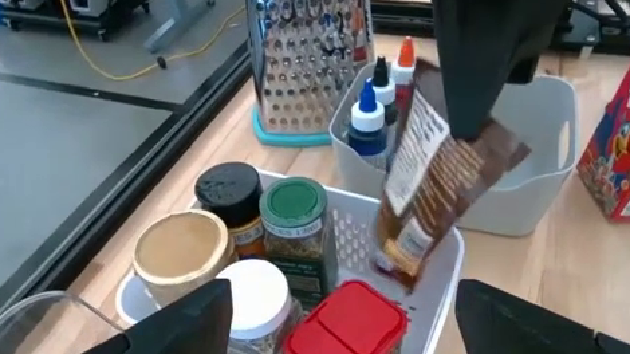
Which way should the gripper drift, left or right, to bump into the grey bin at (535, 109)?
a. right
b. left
a. right
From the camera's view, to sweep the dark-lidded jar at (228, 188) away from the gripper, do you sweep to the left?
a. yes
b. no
a. yes
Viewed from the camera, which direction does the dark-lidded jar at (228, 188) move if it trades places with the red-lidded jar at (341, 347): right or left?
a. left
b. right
b. right
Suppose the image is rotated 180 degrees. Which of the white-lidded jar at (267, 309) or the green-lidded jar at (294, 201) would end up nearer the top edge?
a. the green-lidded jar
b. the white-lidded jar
b. the white-lidded jar
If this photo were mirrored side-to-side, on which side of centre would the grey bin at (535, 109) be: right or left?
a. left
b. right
a. left
